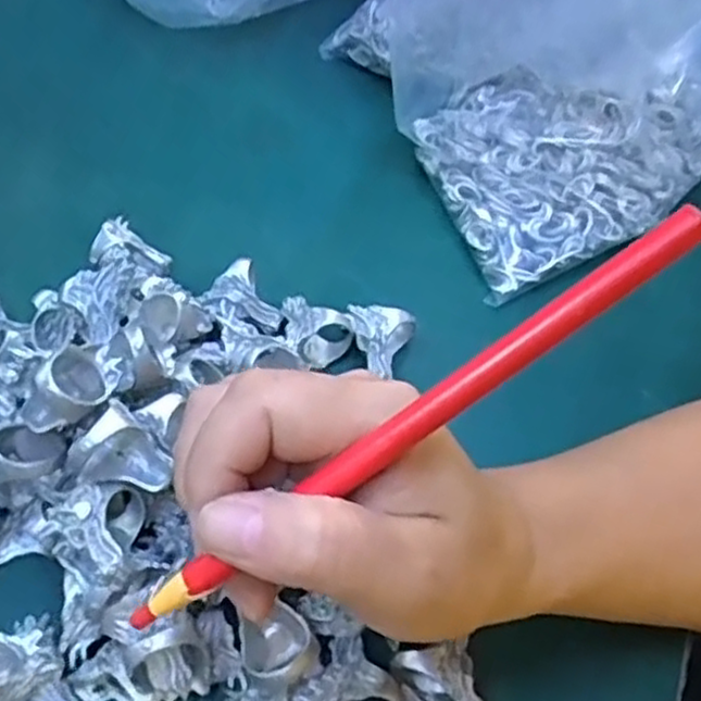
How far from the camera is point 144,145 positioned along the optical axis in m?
0.45

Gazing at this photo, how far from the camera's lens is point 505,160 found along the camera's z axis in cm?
41.0

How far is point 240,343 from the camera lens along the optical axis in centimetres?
34.7

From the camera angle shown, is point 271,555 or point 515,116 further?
point 515,116

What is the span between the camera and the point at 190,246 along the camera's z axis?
0.41 m

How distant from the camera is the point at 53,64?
47.5 centimetres

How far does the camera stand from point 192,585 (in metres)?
0.20

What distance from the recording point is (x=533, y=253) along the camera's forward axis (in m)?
0.39

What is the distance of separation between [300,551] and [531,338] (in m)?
0.07

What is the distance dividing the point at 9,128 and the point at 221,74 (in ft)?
0.41

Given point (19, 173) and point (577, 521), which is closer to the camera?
point (577, 521)

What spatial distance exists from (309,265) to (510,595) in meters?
0.22

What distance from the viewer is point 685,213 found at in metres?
0.18

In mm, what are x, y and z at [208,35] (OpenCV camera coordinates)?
(-87, -192, 476)

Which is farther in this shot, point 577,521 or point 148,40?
point 148,40

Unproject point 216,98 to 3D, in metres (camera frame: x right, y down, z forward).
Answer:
(-0.080, -0.152, 0.471)

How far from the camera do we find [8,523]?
0.30 meters

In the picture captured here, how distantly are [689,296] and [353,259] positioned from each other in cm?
17.2

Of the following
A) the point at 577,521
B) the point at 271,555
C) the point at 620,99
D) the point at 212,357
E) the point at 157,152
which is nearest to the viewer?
the point at 271,555

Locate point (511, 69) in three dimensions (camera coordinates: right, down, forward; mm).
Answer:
(89, -155, 429)

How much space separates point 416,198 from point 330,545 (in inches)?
10.93

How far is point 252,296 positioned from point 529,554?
187 mm

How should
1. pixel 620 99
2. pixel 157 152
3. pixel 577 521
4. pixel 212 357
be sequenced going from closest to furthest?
1. pixel 577 521
2. pixel 212 357
3. pixel 620 99
4. pixel 157 152
